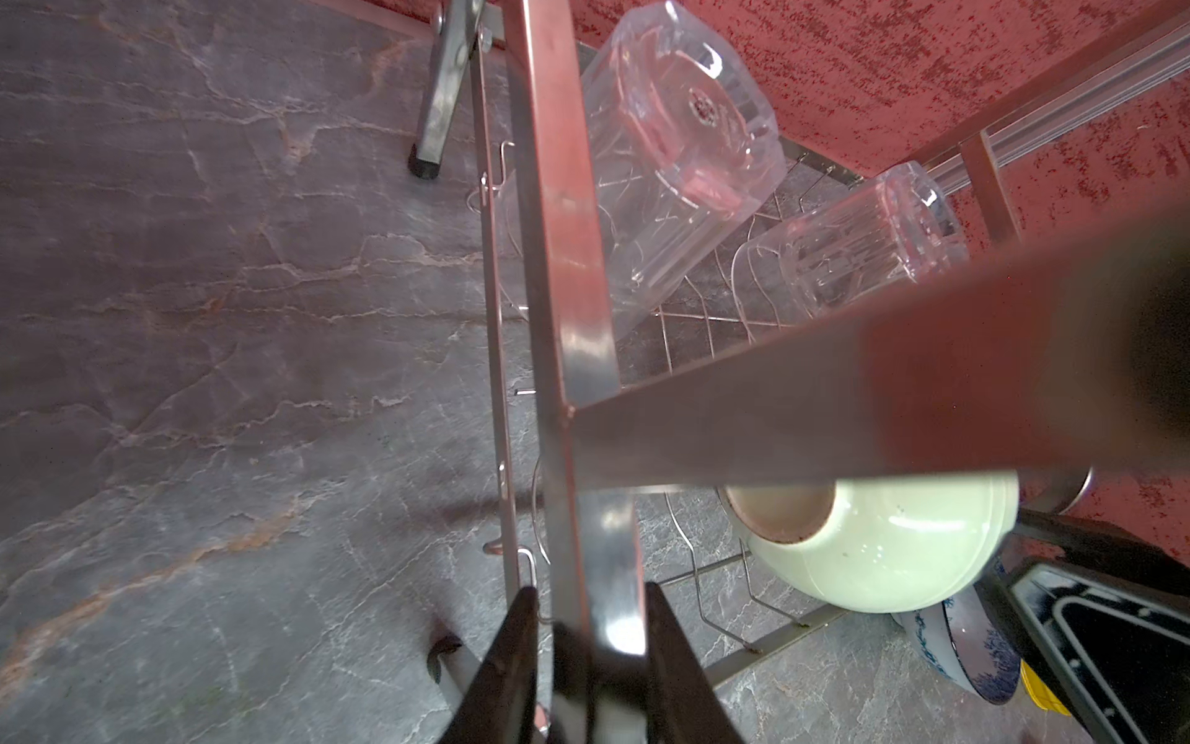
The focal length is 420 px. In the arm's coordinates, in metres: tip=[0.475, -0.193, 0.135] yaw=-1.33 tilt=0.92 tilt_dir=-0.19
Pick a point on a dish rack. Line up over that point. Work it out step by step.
Dish rack: pixel (559, 224)
Going straight down, the gripper lands at: (457, 570)
Error right in the picture ≈ -0.022 m (as if seen from straight overhead; perspective puts the point's pixel right of the landing spot)
Error up in the picture ≈ 0.068 m
Picture right, in the arm's axes = (cos(yaw), sin(yaw)) = (cos(-1.33), sin(-1.33)) = (0.238, -0.971)
Picture up, in the arm's axes = (-sin(yaw), cos(yaw)) = (0.971, 0.238)
Move = error right × picture right + error up × picture up = -0.022 × (0.238, -0.971) + 0.068 × (0.971, 0.238) = (0.061, 0.038) m
New position = tip + move = (0.475, -0.193) + (0.061, 0.038) = (0.536, -0.155) m
Distance to move = √(0.061² + 0.038²) = 0.072 m
Lined up before the move (within 0.02 m)? 0.072 ≥ 0.02, so no
